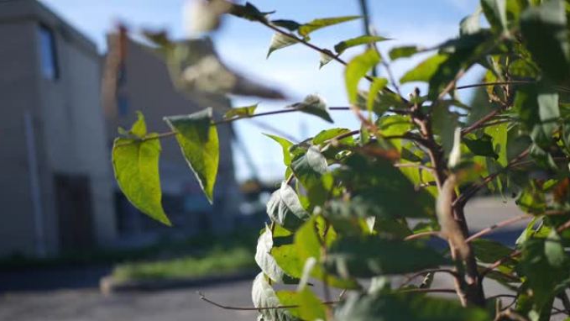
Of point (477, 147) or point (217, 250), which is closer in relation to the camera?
point (477, 147)

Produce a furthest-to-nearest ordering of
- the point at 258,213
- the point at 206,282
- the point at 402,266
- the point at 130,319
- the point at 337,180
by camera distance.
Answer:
the point at 258,213 → the point at 206,282 → the point at 130,319 → the point at 337,180 → the point at 402,266

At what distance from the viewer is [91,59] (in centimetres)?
2311

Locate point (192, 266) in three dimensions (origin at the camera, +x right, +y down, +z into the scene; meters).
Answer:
(-1.43, 1.64, 12.63)

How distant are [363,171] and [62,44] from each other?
21078mm

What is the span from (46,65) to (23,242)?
14.0 feet

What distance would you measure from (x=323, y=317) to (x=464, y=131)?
0.79 ft

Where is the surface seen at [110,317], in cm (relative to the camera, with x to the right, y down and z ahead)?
(-204, 183, 953)

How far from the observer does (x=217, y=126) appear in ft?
2.22

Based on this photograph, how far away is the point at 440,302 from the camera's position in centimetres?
51

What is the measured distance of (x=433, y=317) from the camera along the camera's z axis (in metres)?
0.50

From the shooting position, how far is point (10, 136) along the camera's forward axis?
18903 millimetres

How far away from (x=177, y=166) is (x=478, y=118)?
78.5 feet

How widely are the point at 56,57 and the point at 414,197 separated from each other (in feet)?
67.5

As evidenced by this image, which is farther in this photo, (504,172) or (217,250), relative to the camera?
(217,250)

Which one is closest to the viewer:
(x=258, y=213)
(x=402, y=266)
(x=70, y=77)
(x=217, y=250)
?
(x=402, y=266)

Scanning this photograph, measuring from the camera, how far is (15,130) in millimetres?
18903

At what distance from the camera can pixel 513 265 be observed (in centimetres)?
83

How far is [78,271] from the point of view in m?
15.3

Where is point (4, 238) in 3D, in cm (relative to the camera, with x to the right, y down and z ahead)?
(-644, 178, 1875)

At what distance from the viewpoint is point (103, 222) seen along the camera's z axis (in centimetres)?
2367

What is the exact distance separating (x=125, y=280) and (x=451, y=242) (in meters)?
11.7

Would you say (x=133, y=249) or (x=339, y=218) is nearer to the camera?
(x=339, y=218)
